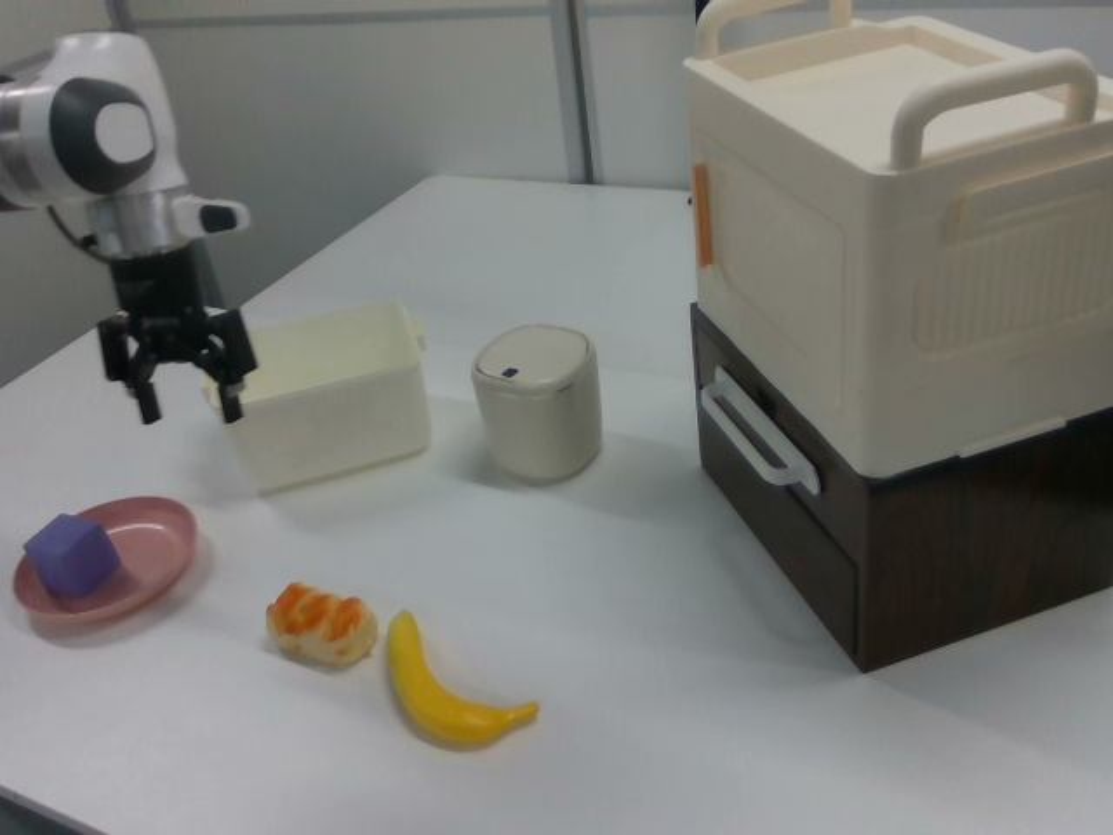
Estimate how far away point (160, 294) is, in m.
0.93
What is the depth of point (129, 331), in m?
0.98
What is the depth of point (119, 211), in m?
0.90
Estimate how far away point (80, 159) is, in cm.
80.3
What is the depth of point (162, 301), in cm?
93.6
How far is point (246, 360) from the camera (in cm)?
97.6
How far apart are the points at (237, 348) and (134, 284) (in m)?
0.10
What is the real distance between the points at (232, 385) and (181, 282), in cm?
10.3
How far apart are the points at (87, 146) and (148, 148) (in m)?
0.07
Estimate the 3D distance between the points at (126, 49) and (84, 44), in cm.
3.3
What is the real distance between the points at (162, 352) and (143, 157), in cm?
19.4
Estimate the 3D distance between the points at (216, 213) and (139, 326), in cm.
13.1
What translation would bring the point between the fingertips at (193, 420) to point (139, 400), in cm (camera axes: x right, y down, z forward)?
-5.0, -1.8, -0.3
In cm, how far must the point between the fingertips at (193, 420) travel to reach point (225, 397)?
5.6
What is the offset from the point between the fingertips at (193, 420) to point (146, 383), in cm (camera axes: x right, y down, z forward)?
-4.6, -3.5, 0.4
